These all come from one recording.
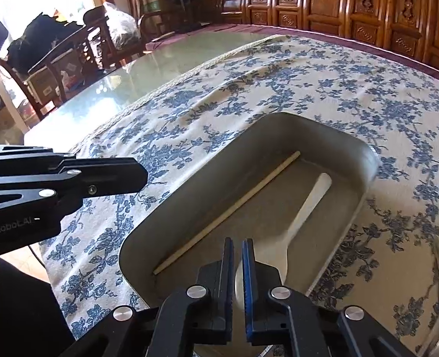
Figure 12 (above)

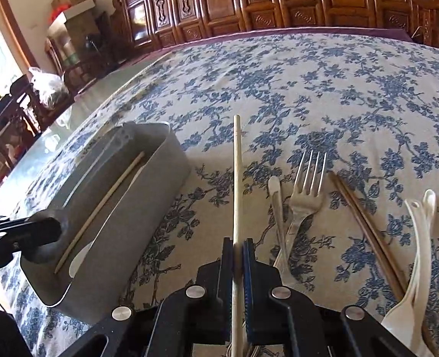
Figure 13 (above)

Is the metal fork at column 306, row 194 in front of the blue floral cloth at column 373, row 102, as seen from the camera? yes
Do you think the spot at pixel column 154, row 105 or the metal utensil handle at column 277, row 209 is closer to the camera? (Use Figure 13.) the metal utensil handle at column 277, row 209
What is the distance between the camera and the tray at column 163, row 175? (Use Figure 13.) ~21.4 centimeters
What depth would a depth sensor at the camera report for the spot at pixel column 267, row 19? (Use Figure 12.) ~125.9 centimeters
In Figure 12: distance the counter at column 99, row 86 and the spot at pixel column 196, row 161 ~55.2 centimeters
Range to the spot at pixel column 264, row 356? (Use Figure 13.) ~11.5 centimeters
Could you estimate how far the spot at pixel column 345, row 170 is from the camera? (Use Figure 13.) ~19.2 centimeters
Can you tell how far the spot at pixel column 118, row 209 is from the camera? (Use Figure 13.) ~17.2 centimeters
